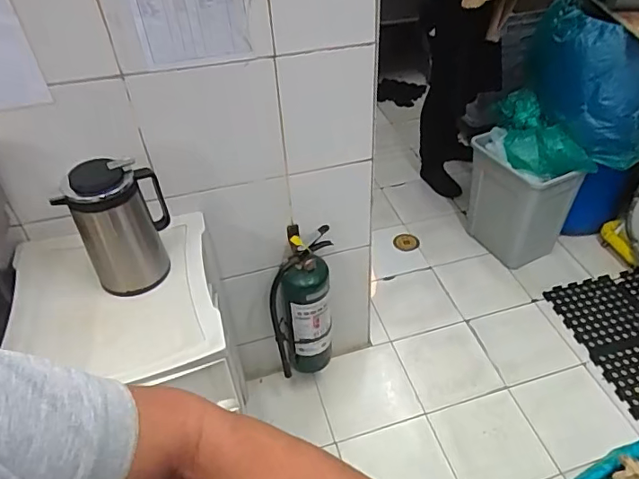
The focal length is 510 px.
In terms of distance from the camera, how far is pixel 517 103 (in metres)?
1.954

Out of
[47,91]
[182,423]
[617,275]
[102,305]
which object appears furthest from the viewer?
[617,275]

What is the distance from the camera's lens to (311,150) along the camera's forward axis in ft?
4.124

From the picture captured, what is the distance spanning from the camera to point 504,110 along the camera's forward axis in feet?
6.609

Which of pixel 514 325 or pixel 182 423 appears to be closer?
pixel 182 423

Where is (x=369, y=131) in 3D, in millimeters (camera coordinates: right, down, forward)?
(123, -265, 1243)

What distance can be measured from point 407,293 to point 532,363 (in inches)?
20.64

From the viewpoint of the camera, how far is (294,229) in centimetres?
139.8

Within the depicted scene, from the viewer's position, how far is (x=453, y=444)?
154.1cm

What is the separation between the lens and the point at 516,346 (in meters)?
1.835

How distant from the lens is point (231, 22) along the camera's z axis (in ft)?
3.222

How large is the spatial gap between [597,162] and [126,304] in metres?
1.642

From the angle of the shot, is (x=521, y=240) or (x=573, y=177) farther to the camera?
(x=521, y=240)

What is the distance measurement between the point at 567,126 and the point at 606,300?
688 mm

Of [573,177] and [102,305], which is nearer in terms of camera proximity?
[102,305]

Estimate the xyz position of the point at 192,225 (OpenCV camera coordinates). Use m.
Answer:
(-0.300, -0.033, 1.235)

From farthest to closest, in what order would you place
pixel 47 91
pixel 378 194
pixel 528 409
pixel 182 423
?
1. pixel 378 194
2. pixel 528 409
3. pixel 47 91
4. pixel 182 423

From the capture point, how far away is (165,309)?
1203 millimetres

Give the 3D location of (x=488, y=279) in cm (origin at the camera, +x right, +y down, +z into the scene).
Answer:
(69.4, 16.4, 204.2)

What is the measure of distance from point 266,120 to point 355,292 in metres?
0.680

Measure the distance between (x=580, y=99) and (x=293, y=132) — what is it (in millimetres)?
1134

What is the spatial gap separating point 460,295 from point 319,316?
79.8 cm

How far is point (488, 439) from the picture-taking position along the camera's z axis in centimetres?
153.3
